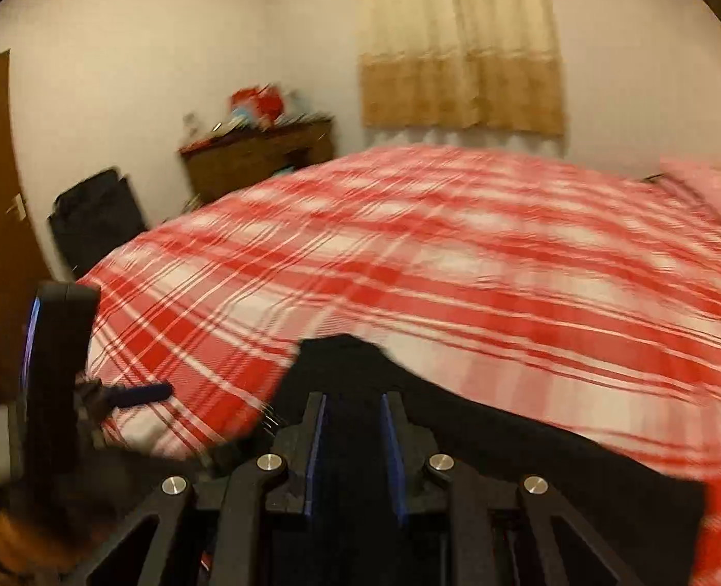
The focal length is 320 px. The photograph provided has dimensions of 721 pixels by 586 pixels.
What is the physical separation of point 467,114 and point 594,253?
1.964m

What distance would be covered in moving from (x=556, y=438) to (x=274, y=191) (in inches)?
29.00

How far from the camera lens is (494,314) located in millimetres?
267

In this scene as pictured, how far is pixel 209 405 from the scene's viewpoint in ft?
0.736

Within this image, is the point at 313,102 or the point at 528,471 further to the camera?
the point at 313,102

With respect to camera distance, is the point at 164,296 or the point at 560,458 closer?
the point at 560,458

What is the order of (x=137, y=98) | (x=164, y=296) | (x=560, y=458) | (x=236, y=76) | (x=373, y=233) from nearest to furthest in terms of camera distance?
(x=560, y=458), (x=164, y=296), (x=373, y=233), (x=137, y=98), (x=236, y=76)

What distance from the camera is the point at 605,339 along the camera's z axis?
0.715 feet

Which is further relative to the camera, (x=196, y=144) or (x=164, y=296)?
(x=196, y=144)

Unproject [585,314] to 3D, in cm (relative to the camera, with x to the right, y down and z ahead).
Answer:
(21.9, 1.6, 25.0)

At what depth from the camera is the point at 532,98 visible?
1.618 metres

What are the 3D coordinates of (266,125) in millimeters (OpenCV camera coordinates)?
(-695, -1281, 2079)

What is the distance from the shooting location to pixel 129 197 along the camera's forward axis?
1.585m

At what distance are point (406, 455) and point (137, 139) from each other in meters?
2.454

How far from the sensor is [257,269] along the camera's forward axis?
0.395m

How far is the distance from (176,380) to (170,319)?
0.340 feet

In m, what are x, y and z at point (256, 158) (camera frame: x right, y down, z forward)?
(-0.690, -0.925, 1.930)

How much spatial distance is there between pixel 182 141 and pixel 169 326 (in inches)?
89.56

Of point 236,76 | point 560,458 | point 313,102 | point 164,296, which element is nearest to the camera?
point 560,458

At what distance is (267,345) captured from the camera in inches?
10.83

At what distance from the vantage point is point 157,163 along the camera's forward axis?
179.5 cm

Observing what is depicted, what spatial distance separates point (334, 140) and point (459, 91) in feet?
4.004

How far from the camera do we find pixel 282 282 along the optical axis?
36.1 cm
